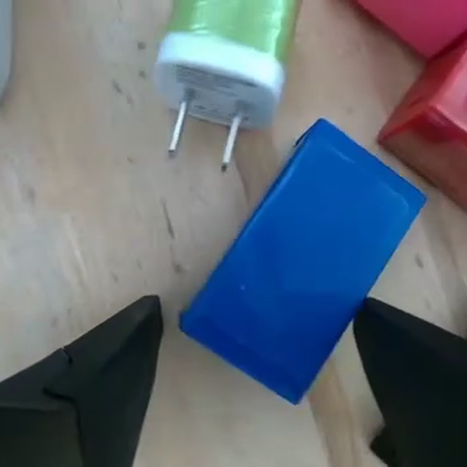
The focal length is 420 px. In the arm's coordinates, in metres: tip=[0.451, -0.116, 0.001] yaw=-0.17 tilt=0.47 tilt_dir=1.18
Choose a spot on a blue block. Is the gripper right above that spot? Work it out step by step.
Blue block: at (297, 278)
Spot straight below the gripper: (254, 310)
Error right in the picture ≈ 0.007 m
Error up in the picture ≈ 0.008 m
Picture right, in the arm's axes = (cos(yaw), sin(yaw)) = (cos(-0.17), sin(-0.17)) = (0.986, -0.169)
Picture up, in the arm's axes = (-sin(yaw), cos(yaw)) = (0.169, 0.986)
Move = error right × picture right + error up × picture up = 0.007 × (0.986, -0.169) + 0.008 × (0.169, 0.986) = (0.008, 0.007) m
Target = tip + move = (0.451, -0.116) + (0.008, 0.007) = (0.459, -0.109) m
Distance to move = √(0.008² + 0.007²) = 0.011 m
Lined up (within 0.02 m)? 0.011 < 0.02, so yes
